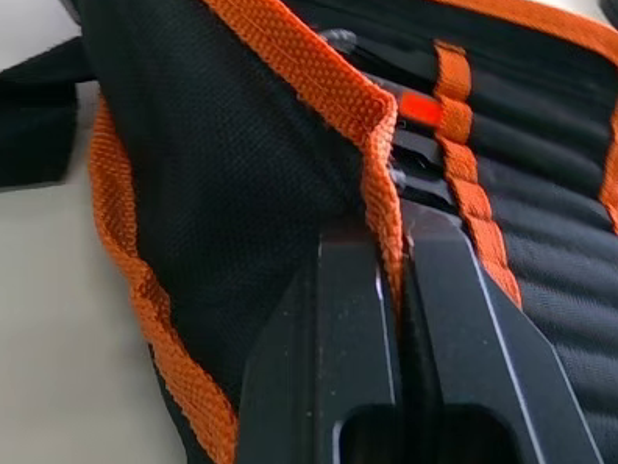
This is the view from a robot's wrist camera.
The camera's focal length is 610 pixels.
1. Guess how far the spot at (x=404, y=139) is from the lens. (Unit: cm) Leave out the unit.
17.6
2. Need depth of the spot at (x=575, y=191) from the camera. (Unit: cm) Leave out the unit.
20.3
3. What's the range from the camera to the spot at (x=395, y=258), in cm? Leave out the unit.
7.7
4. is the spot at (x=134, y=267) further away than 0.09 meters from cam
Yes.
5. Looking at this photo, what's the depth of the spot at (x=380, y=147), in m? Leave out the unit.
0.097
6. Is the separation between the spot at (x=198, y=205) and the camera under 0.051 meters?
No.
